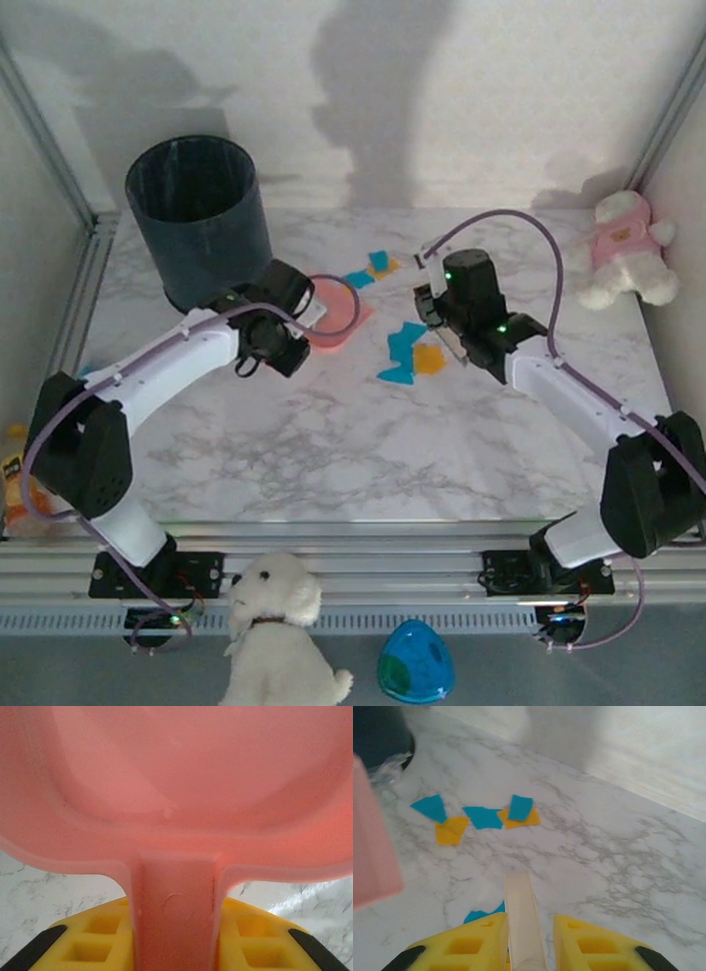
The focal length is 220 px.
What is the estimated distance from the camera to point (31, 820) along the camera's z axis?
0.07 meters

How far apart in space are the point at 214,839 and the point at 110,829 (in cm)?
4.2

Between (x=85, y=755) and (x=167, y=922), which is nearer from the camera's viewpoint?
(x=167, y=922)

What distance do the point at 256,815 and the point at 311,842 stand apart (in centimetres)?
2.2

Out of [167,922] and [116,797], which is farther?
[116,797]

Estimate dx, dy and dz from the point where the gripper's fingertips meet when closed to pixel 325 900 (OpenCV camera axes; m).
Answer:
(0.132, 0.026, 0.095)

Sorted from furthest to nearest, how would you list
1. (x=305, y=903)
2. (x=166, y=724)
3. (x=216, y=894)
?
1. (x=305, y=903)
2. (x=166, y=724)
3. (x=216, y=894)

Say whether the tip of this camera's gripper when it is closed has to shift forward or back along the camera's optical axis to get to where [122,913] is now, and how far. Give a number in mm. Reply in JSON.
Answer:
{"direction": "back", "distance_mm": 20}

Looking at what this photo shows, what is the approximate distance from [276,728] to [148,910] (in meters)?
0.08

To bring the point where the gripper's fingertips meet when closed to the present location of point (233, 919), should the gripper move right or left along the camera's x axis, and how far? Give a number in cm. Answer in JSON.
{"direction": "right", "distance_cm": 1.8}

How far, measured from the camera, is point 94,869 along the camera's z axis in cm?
6.1

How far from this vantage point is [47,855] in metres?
0.06

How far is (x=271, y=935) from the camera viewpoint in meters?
0.06

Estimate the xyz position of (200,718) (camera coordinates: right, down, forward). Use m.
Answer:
(0.009, -0.044, 0.079)

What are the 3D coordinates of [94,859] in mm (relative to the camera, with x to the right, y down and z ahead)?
(-23, 6, 62)

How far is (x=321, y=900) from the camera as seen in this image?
19.0cm

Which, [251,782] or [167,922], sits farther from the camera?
[251,782]

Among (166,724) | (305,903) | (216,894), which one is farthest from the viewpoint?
(305,903)

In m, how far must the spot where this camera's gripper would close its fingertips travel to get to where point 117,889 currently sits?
0.14

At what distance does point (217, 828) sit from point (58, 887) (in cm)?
20.9

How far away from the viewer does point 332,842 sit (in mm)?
62

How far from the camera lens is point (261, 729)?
78 millimetres

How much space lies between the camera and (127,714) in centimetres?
8.1

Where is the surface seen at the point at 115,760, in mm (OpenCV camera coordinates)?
(-24, -31, 87)

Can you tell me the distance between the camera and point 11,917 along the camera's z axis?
24.1 centimetres

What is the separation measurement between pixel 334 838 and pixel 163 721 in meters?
0.07
